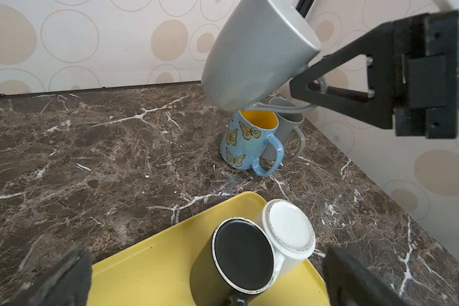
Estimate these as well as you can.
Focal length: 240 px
Q1. On screen, relative to the blue butterfly mug located at (250, 132), is the back black mug located at (233, 271) up or down?
A1. down

Q2. If someone slid the blue butterfly mug located at (250, 132) over to the yellow tray located at (140, 300), would it travel up or down in the frame?
A2. down

Q3. Compared with the yellow tray located at (140, 300), which side is the blue butterfly mug located at (250, 132) on in the image, left or right?
A3. right

Q4. is the back black mug located at (233, 271) on the right or left of the robot hand in this shot?
A4. right

Q5. Is the blue butterfly mug located at (250, 132) a place that the yellow tray located at (140, 300) reaches by moving closer to the camera or farther from the camera?
A5. farther

Q6. Can you tell whether the blue butterfly mug located at (250, 132) is farther from the camera or closer to it than the back black mug located at (233, 271)?
A6. farther

